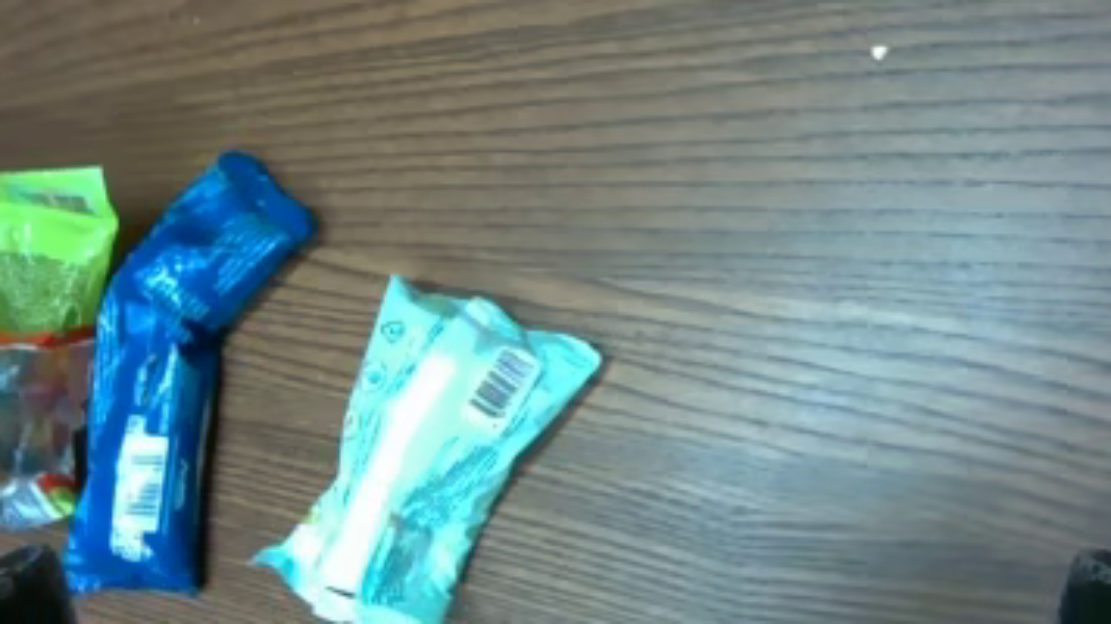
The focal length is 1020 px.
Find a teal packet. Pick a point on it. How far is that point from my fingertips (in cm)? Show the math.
Where the fingertips would meet: pixel (556, 604), depth ~ 9.5 cm
Teal packet: pixel (466, 382), depth ~ 34.7 cm
Forward = object depth - fingertip depth = 34.7 - 9.5 = 25.2 cm
Right of the fingertips ~ -3.1 cm
Down from the fingertips ~ 1.6 cm
Distance = sqrt(forward**2 + right**2 + down**2) = sqrt(25.2**2 + (-3.1)**2 + 1.6**2) = 25.4 cm
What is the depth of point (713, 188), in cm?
36.7
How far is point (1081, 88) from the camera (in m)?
0.331
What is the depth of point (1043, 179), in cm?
33.0
